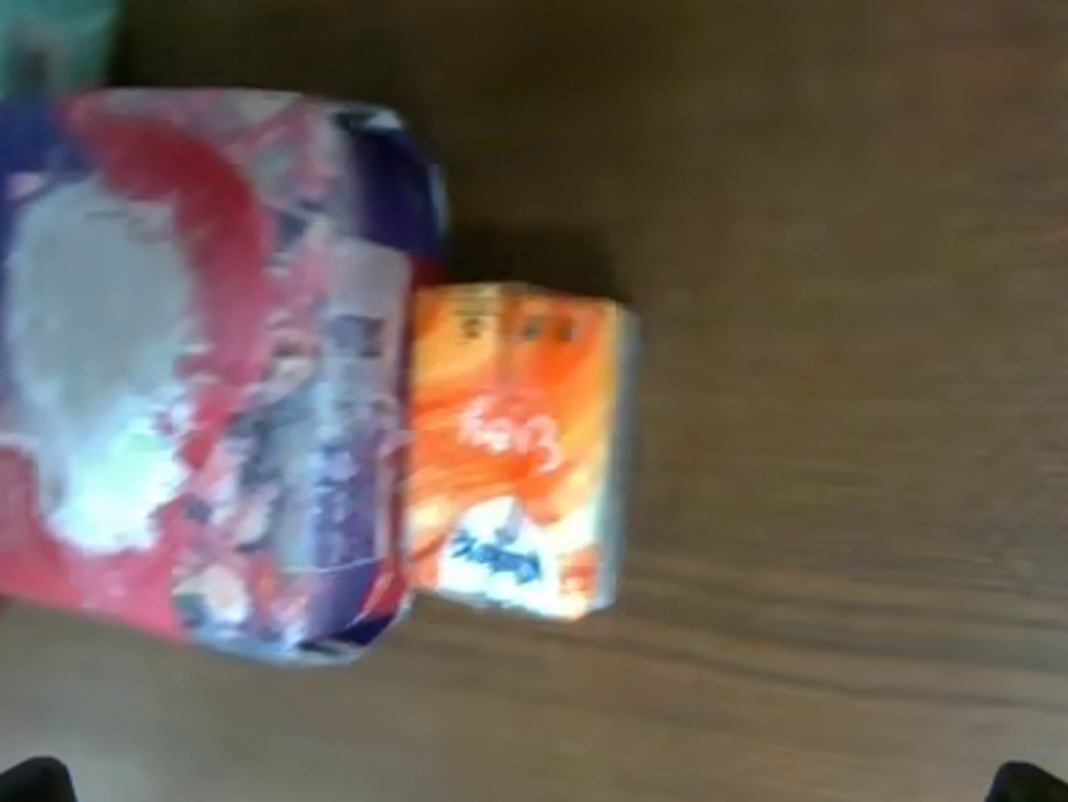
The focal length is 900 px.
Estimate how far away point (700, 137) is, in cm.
22.1
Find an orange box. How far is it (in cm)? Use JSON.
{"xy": [522, 348], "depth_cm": 21.4}
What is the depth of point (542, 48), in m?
0.234
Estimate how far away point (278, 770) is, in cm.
29.0
